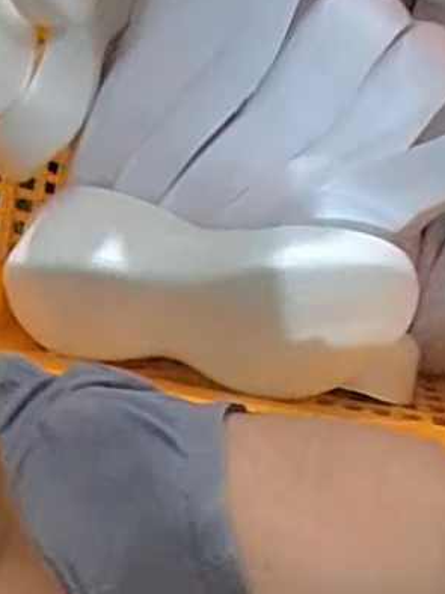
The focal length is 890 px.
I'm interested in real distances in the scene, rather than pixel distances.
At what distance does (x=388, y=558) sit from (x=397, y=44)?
42.4 cm

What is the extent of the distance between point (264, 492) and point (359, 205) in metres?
0.29

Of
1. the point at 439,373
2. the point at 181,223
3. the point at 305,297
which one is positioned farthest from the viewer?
the point at 439,373

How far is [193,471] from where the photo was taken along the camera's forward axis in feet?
1.21

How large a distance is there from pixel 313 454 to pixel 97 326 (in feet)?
0.88

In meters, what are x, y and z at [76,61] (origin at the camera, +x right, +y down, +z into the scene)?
(-0.102, -0.164, 0.614)

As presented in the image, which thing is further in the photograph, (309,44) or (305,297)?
(309,44)

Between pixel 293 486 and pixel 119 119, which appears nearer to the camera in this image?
pixel 293 486

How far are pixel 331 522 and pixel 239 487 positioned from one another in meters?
0.04

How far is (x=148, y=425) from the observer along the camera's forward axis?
15.27 inches

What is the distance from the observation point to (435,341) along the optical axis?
0.83m

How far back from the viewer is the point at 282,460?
37.0cm

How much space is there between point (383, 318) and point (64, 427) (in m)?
0.25

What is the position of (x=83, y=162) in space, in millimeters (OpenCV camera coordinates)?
(-121, -118, 770)

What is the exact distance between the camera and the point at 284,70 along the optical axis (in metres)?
0.67

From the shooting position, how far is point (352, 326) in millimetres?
564

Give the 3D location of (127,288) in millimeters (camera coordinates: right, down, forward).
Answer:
(-62, -5, 576)

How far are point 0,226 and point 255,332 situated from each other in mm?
285

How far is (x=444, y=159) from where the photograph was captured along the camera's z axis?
56.8 centimetres

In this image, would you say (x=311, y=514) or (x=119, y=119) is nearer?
(x=311, y=514)

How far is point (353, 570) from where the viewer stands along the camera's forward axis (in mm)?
345

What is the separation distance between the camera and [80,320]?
1.983ft

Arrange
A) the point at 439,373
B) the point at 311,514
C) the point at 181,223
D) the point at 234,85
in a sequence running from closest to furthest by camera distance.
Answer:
1. the point at 311,514
2. the point at 181,223
3. the point at 234,85
4. the point at 439,373
